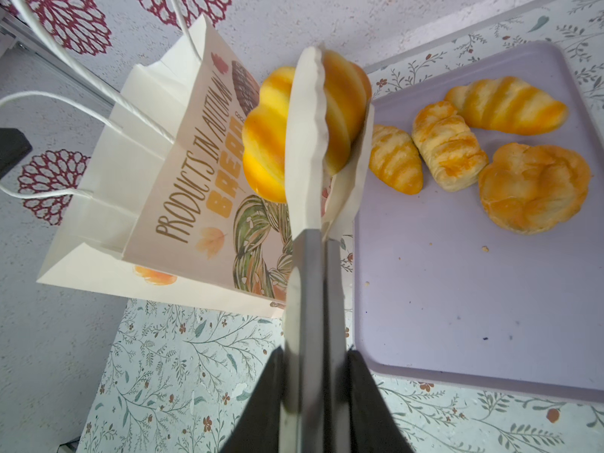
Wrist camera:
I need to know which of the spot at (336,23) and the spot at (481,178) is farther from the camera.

the spot at (336,23)

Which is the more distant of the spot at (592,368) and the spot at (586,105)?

the spot at (586,105)

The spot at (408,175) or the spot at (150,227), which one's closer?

the spot at (150,227)

